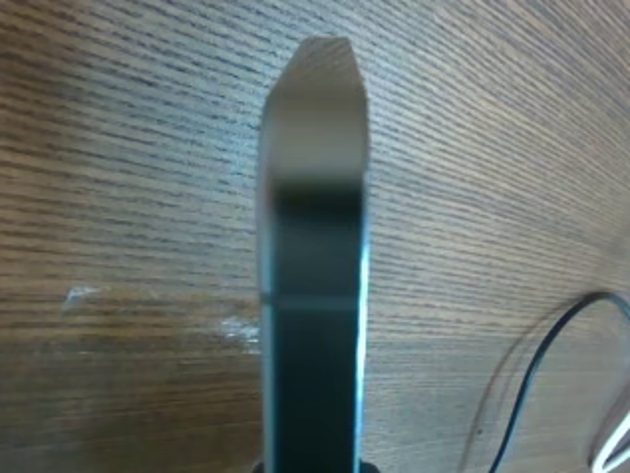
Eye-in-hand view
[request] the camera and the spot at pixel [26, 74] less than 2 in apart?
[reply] no
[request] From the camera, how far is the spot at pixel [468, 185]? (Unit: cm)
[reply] In camera coordinates, the spot at pixel [468, 185] has a depth of 21.6 cm.
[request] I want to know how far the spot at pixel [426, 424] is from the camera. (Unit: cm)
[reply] The range from the camera to the spot at pixel [426, 424] is 28.3 cm.
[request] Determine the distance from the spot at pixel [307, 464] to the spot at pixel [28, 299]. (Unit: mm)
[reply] A string stretched from the spot at pixel [307, 464] to the spot at pixel [28, 299] would measure 95 mm.
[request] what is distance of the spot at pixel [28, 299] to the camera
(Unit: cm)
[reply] The spot at pixel [28, 299] sits 13.4 cm from the camera.
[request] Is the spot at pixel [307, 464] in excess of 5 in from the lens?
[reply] no
